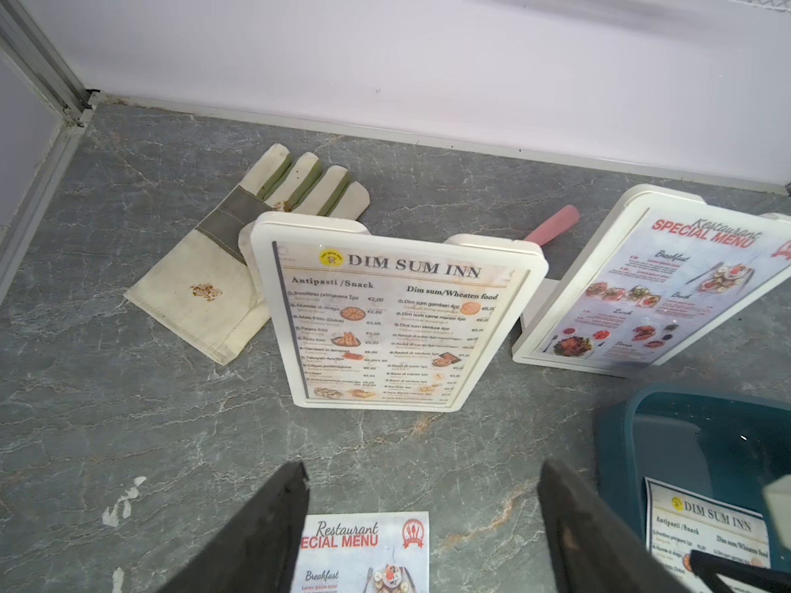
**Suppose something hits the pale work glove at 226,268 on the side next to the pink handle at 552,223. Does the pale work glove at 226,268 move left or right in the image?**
left

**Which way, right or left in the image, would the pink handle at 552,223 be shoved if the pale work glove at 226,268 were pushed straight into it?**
right

